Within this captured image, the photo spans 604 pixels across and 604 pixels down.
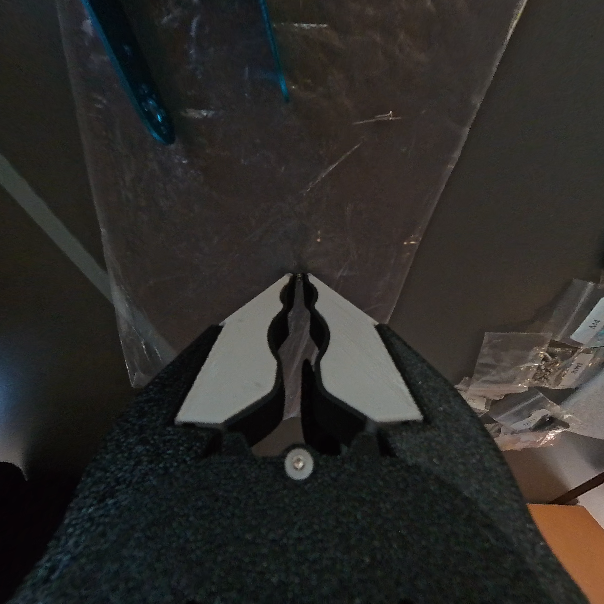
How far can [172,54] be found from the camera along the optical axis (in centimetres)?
10.5

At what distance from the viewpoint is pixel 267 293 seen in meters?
0.114

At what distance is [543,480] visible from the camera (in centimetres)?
26.9

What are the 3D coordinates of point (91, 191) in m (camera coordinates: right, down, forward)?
(-0.109, -0.057, 0.131)

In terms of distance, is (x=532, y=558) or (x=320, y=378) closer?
(x=532, y=558)

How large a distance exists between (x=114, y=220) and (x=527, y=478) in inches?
16.98

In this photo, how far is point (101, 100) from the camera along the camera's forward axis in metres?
0.113

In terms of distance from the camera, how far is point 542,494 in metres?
0.283

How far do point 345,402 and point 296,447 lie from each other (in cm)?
15.4

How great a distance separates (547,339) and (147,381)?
0.287m

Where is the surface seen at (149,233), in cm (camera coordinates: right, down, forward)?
(-8.5, -3.8, 14.2)

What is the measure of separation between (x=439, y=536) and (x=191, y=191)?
154 millimetres

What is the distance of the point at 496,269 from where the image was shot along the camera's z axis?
152 millimetres

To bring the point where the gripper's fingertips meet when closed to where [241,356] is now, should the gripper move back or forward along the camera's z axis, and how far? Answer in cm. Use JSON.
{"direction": "back", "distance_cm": 7.0}

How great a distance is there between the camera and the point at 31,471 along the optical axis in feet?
0.841

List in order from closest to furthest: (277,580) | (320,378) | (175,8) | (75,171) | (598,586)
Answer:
(277,580), (320,378), (175,8), (75,171), (598,586)

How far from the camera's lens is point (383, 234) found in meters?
0.142

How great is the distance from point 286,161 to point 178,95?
5.4 cm

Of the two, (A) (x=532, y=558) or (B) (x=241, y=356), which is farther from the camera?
(B) (x=241, y=356)

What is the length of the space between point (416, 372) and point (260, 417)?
0.155 ft

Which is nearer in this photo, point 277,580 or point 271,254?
point 277,580

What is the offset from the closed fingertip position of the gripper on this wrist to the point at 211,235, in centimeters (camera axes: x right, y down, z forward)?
(-5.0, -2.2, -1.0)

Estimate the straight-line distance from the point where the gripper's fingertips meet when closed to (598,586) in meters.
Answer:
0.394

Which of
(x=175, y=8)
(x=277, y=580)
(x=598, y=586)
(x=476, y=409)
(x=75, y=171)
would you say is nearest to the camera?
(x=277, y=580)

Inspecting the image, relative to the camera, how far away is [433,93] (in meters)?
0.112

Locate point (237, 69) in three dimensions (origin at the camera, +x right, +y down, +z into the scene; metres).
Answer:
(-0.028, -0.099, 0.108)

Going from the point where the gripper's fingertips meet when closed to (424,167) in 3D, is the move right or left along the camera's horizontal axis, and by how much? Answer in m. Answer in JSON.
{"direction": "right", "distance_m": 0.062}
